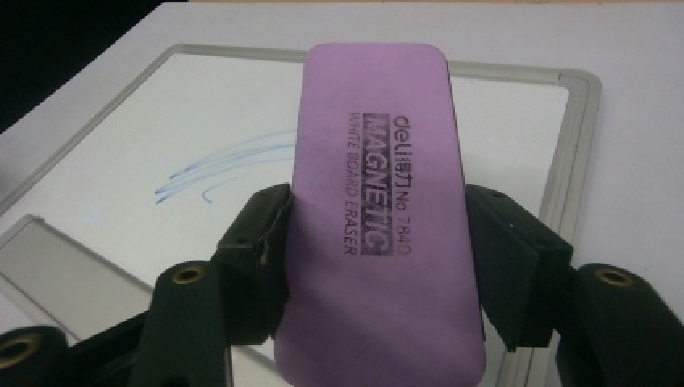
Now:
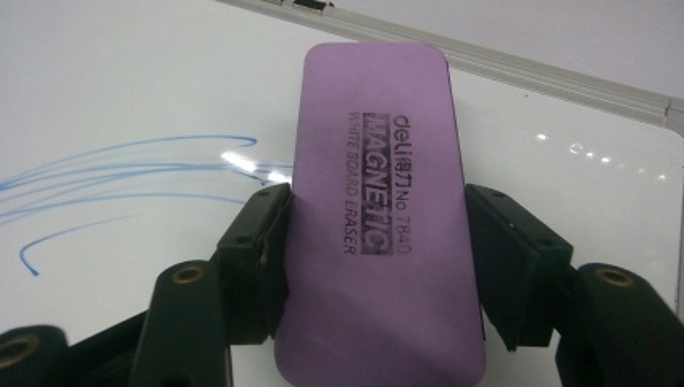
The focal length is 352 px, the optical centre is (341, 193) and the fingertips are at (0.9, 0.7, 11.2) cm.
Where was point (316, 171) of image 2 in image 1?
[349, 119]
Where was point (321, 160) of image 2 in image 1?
[343, 110]
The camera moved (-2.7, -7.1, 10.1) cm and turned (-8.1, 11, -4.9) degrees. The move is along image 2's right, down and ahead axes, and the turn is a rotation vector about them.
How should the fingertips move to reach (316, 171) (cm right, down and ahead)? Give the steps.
In image 1: (349, 119)
Lens distortion: small
Without the rotation = (349, 119) rotated by (8.1, -11, 4.9) degrees = (289, 62)
Parallax in y = 62 - 171 = -109 px
Pixels from centre = 62 - 193 = -131 px
Depth = (focal length * move down - pixels from centre * move ahead) / parallax = (352 * (-7.1) - (-131) * 10.1) / (-109) = (-2499.2 - (-1323.1)) / (-109) = -1176.1 / (-109) = 10.8 cm
Right of the camera = (x - centre x) * depth / focal length = (316 - 341) * 10.8 / 352 = -0.8 cm
Down from the camera = (y - centre y) * depth / focal length = (171 - 193) * 10.8 / 352 = -0.7 cm
From the fingertips = (right, down, depth) - fingertips = (-0.8, -0.7, 10.8) - (0.9, 0.7, 11.2) = (-1.7, -1.4, -0.4) cm
Between the fingers? maybe
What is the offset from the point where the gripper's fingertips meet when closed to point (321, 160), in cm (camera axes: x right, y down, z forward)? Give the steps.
In image 1: (343, 110)
Lens distortion: small
Without the rotation = (343, 110) rotated by (8.1, -11, 4.9) degrees = (283, 51)
Parallax in y = 51 - 160 = -109 px
Pixels from centre = 51 - 193 = -142 px
Depth = (focal length * move down - pixels from centre * move ahead) / parallax = (352 * (-7.1) - (-142) * 10.1) / (-109) = (-2499.2 - (-1434.2)) / (-109) = -1065 / (-109) = 9.8 cm
Right of the camera = (x - centre x) * depth / focal length = (321 - 341) * 9.8 / 352 = -0.6 cm
Down from the camera = (y - centre y) * depth / focal length = (160 - 193) * 9.8 / 352 = -0.9 cm
From the fingertips = (right, down, depth) - fingertips = (-0.6, -0.9, 9.8) - (0.9, 0.7, 11.2) = (-1.5, -1.6, -1.4) cm
Between the fingers? no
